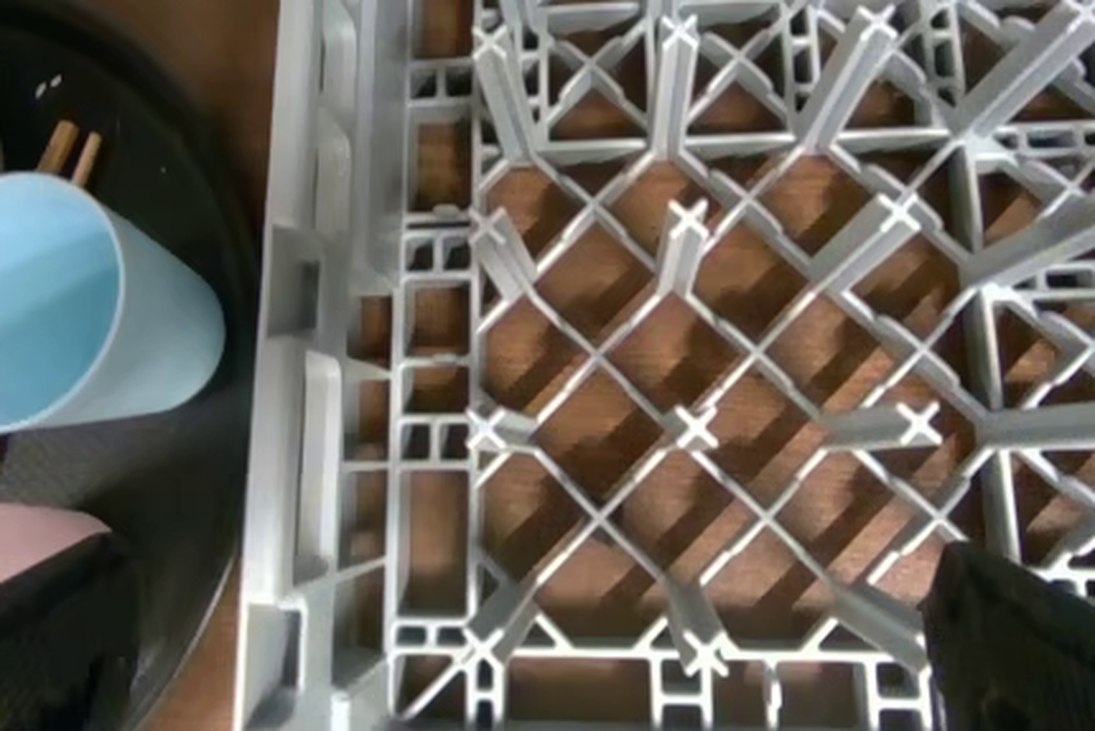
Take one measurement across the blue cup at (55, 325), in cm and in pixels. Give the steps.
Actual size ≈ 7.5 cm
Edges: (37, 172), (67, 423)
Size in pixels = √((67 − 37)² + (423 − 172)²) = 253 px
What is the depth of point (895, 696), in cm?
25.9
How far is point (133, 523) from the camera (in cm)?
31.1
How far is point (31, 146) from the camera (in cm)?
34.8
